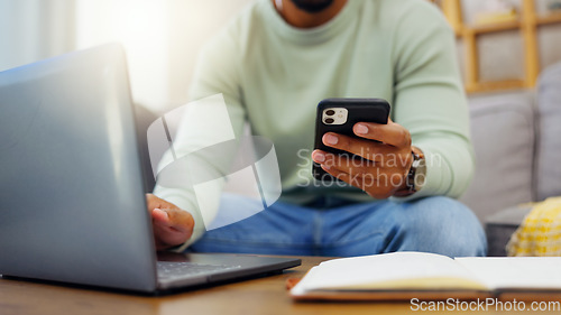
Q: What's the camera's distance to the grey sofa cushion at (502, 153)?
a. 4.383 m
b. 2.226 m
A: b
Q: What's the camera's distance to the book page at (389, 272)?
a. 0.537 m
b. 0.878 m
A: b
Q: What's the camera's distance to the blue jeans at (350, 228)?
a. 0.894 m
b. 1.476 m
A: b
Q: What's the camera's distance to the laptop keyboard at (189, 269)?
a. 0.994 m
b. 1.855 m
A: a
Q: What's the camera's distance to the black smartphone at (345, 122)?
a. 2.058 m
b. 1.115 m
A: b
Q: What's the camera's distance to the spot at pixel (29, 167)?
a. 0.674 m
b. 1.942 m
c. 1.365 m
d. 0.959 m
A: d
